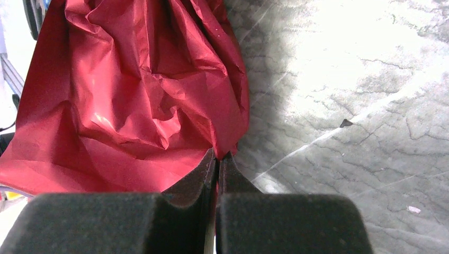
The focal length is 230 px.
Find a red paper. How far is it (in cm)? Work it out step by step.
Pixel: (134, 100)
Endpoints: (21, 97), (248, 97)
Size in pixels = 248 − 21 = 227 px
Actual size ≈ 15.5 cm
Depth = focal length × actual size / size in pixels = 230 × 15.5 / 227 = 15.7 cm
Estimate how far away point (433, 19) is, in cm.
8.8
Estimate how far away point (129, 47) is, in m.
0.148
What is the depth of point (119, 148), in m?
0.162
